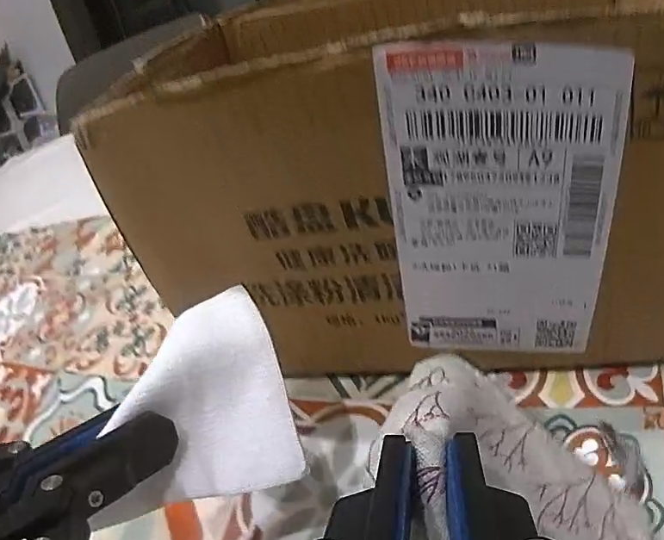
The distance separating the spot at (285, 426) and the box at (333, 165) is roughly 8.5cm.
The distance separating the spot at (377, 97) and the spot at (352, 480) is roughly 14.7cm.
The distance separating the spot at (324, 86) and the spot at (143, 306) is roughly 25.3cm.
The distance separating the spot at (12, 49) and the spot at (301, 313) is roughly 226.6cm.
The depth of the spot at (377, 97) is 15.0cm.
